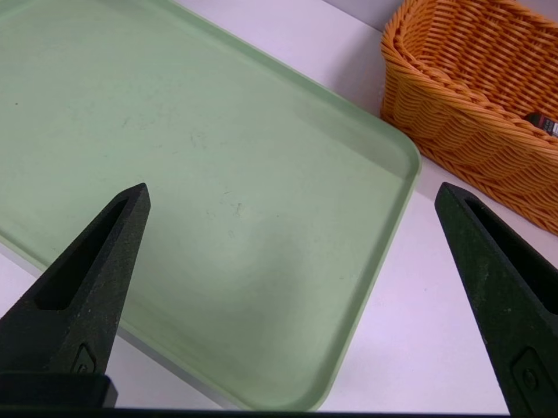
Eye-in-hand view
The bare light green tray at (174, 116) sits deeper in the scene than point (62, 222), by 2.7 in.
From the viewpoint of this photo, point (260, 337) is 9.1 in away.
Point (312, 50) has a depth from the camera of 15.8 in.
